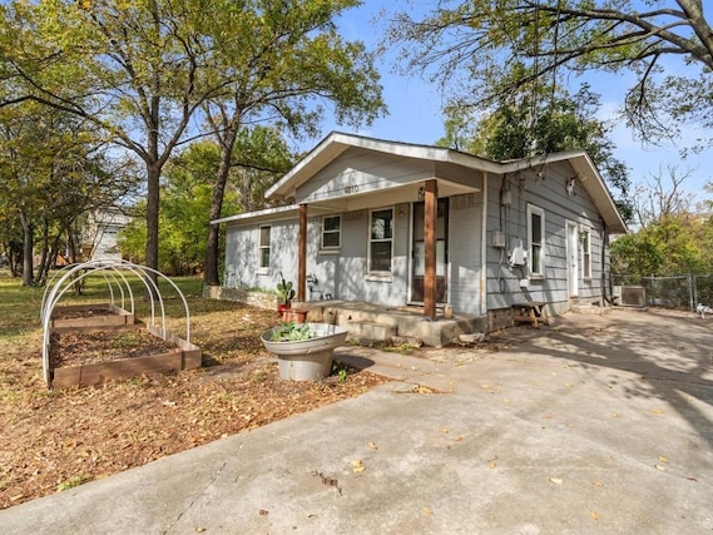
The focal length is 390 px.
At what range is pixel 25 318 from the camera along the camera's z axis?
863 cm

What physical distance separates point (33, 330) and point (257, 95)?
810 centimetres

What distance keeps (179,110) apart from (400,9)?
22.3 feet

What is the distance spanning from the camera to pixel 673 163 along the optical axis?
68.7 feet

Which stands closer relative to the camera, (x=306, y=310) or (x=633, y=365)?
(x=633, y=365)

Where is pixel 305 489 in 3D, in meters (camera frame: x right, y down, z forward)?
(-0.31, 1.31, 2.32)

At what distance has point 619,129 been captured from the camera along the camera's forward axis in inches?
369

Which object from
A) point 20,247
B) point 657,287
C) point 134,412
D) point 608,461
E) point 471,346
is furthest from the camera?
point 20,247

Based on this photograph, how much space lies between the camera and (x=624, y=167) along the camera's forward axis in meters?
14.6

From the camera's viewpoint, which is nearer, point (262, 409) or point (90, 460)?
point (90, 460)

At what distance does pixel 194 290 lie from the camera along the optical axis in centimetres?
1649

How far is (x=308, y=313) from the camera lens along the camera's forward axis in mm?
8744

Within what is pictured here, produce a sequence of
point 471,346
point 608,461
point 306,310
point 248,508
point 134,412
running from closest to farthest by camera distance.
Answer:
point 248,508
point 608,461
point 134,412
point 471,346
point 306,310

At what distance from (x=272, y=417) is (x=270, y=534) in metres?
1.63

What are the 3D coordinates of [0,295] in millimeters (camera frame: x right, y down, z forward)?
(-11977, 927, 13202)

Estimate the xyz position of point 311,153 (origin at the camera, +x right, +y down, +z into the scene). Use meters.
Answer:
(-0.99, -2.48, 8.53)

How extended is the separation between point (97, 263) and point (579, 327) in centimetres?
880

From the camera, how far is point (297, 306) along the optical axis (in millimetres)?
8720

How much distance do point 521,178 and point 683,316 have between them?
6.29 m

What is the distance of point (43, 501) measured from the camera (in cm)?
224

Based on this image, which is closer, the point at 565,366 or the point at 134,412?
the point at 134,412

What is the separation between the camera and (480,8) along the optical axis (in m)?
5.90

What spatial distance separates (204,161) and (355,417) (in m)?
16.5
